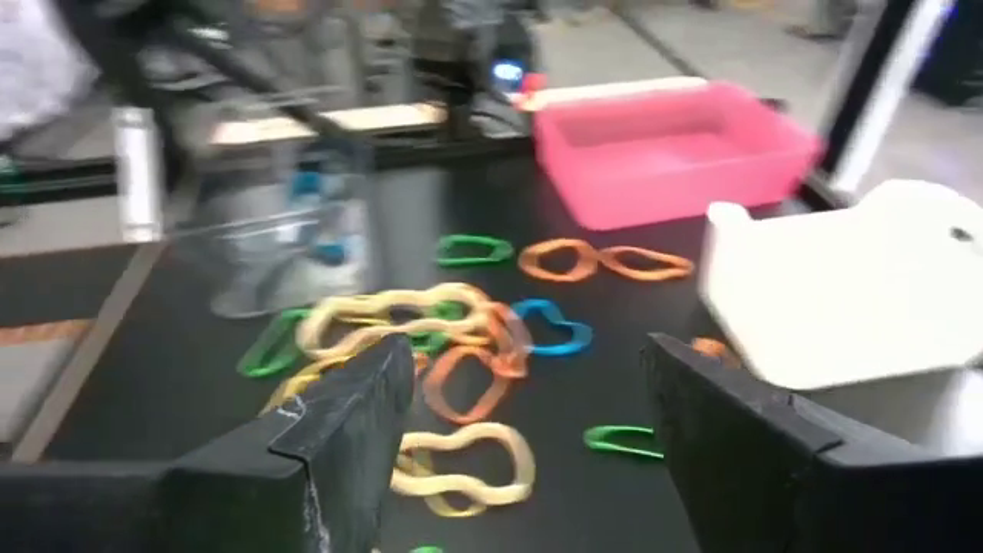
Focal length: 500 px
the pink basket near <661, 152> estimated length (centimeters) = 27.7
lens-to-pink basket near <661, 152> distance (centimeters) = 62.4
